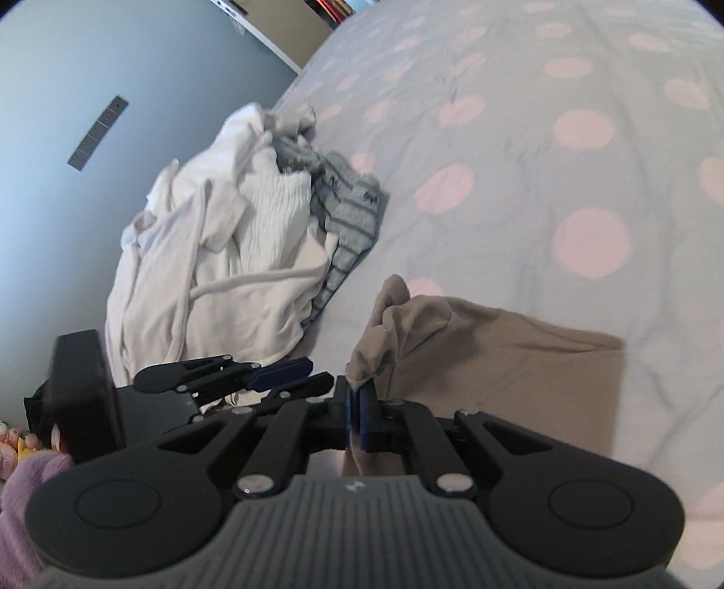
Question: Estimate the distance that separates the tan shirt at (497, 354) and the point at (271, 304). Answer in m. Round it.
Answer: My estimate is 0.25 m.

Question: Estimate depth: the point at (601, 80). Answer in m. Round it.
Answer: Looks like 0.26 m.

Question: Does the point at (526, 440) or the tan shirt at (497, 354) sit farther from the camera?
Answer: The tan shirt at (497, 354).

